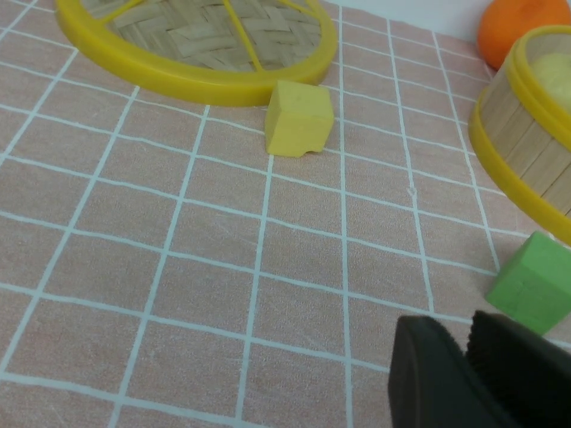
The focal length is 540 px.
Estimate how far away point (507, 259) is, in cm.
32.9
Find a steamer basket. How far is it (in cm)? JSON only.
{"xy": [551, 164], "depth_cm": 34.4}
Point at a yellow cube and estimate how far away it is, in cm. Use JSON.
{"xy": [300, 112], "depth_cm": 32.5}
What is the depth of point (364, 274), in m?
0.293
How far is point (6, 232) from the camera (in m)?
0.253
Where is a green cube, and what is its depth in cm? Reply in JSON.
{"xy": [537, 292], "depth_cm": 28.1}
